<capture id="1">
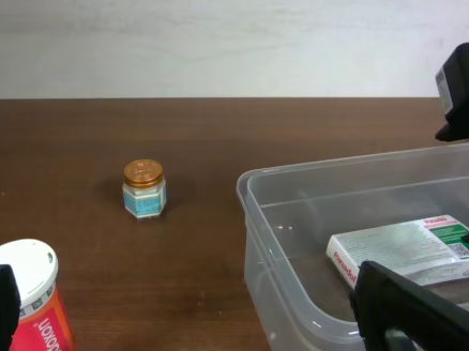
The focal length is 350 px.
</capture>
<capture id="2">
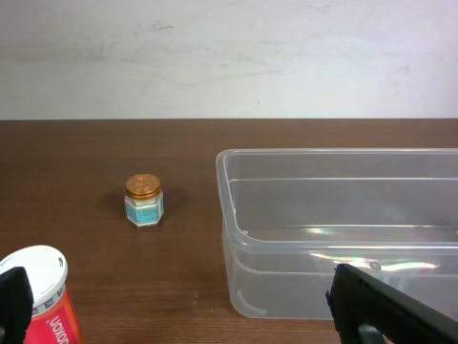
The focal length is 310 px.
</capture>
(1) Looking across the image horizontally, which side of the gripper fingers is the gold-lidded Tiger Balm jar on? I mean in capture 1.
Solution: Left.
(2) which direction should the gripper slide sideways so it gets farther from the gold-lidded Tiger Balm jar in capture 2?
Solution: Right.
